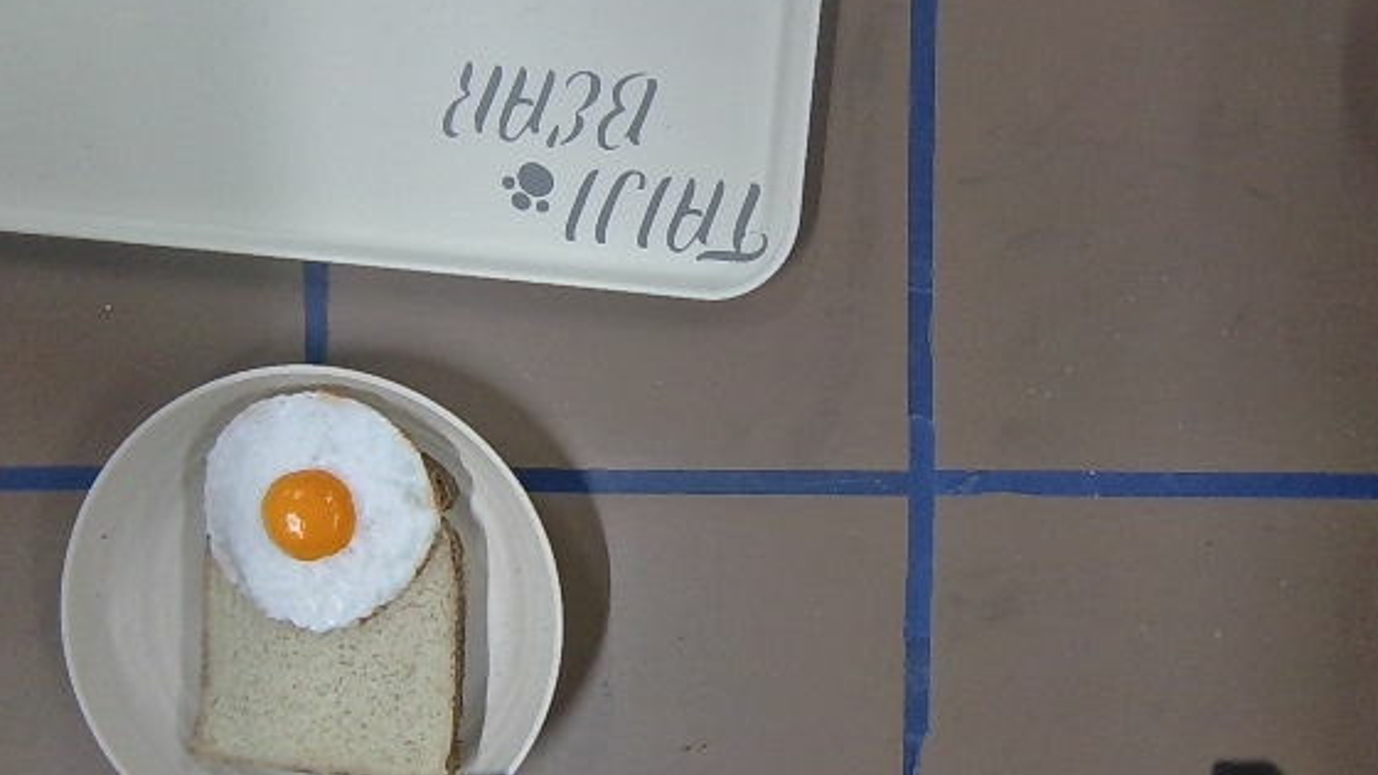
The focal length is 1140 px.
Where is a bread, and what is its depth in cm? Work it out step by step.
Location: (358, 699)
Endpoints: (202, 638), (460, 654)
Size in the image = √((460 − 202)² + (654 − 638)²) = 258 px
True size ≈ 10.4 cm
Depth = focal length × true size ÷ size in the image = 1140 × 10.4 ÷ 258 = 46.0 cm
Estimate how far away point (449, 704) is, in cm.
45.4
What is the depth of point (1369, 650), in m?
0.450
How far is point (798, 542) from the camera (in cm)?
46.0
